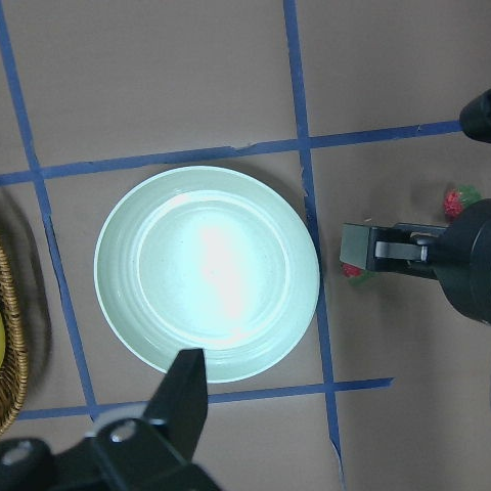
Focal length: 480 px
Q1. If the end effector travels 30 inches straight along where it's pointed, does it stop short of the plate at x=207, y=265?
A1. No

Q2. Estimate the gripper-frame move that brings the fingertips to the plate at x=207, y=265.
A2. Left: 11 centimeters / down: 4 centimeters / forward: 27 centimeters

